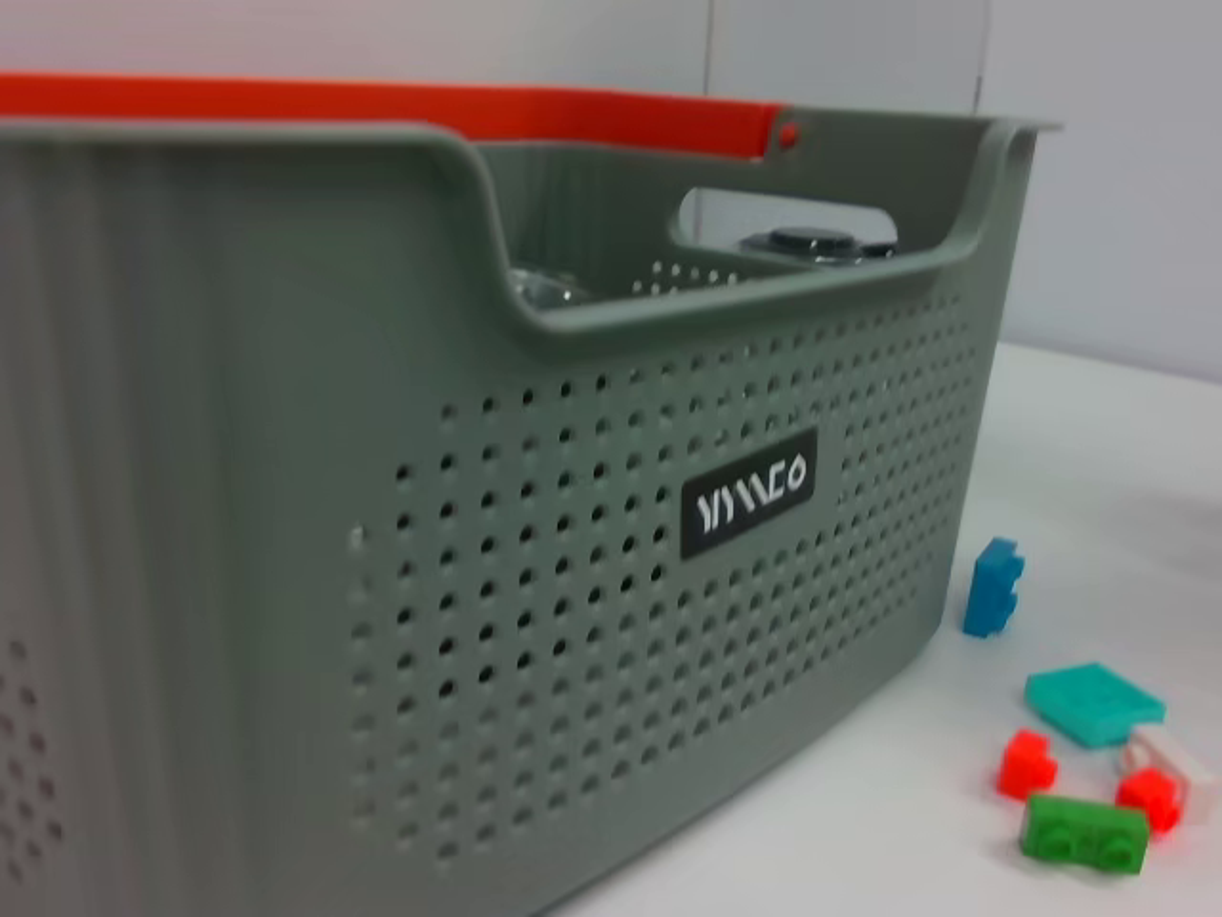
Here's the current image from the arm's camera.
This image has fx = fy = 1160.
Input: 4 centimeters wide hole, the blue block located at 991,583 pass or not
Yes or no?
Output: yes
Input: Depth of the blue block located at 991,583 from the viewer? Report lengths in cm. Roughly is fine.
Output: 45 centimeters or so.
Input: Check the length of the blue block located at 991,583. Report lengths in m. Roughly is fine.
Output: Maybe 0.04 meters.
